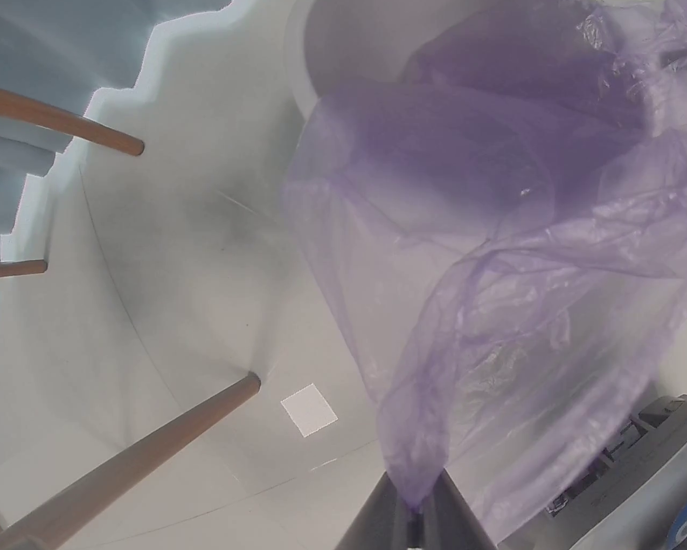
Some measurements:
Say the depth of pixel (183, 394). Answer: 16.0 in
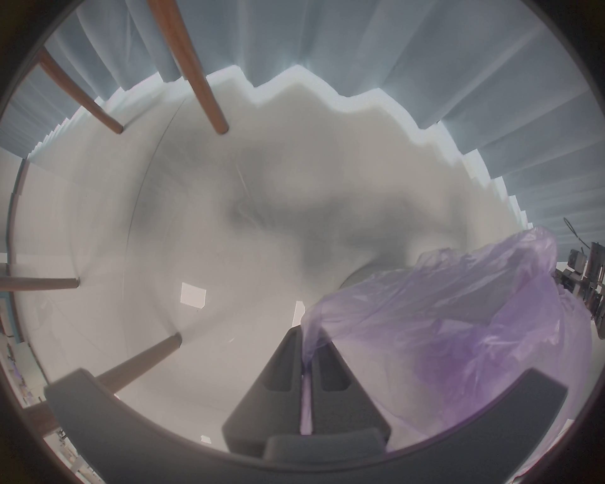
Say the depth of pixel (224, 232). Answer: 10.1 in
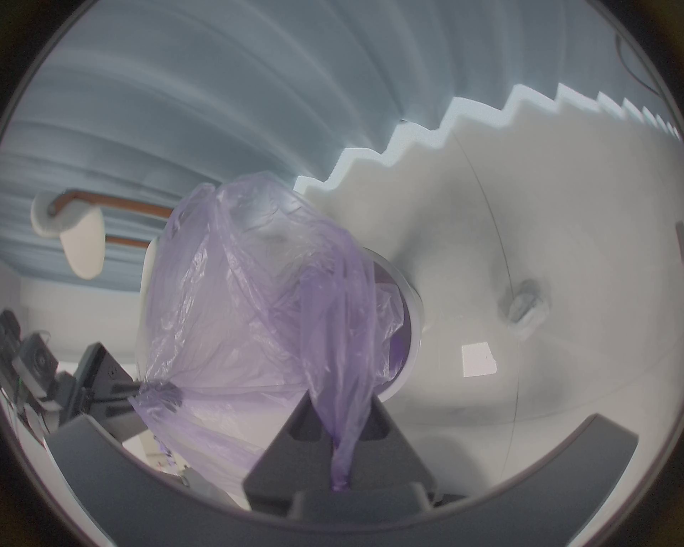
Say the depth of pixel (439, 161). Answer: 15.2 in
